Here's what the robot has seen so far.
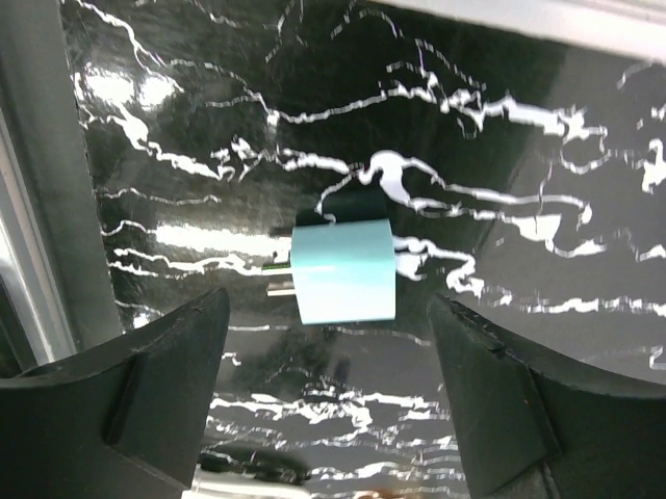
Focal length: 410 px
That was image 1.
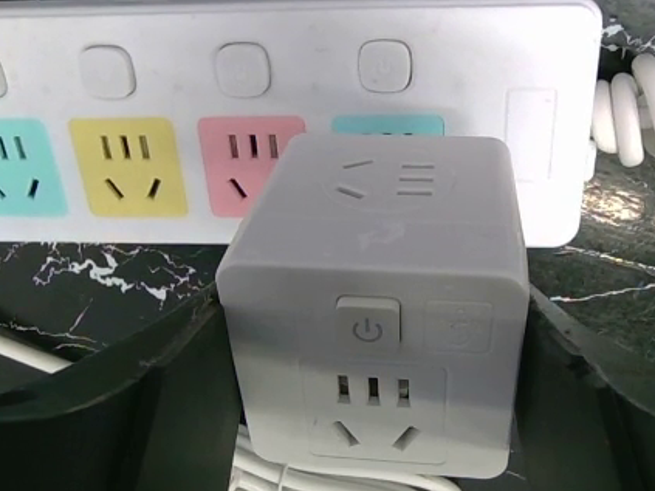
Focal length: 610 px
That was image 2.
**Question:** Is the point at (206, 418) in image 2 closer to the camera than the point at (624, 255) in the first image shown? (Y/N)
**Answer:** Y

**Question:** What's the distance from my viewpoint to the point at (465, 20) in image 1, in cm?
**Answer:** 13.5 cm

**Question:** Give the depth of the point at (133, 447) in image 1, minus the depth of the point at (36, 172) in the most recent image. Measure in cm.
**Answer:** -12.4 cm

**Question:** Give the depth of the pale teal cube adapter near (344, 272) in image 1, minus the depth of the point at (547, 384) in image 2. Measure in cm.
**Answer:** 5.8 cm

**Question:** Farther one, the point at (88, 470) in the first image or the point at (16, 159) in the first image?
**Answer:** the point at (16, 159) in the first image

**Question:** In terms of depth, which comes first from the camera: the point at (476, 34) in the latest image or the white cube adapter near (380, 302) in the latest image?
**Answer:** the white cube adapter near (380, 302) in the latest image

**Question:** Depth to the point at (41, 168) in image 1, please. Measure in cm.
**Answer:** 17.1 cm

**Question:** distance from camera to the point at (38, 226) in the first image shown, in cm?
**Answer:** 18.9 cm

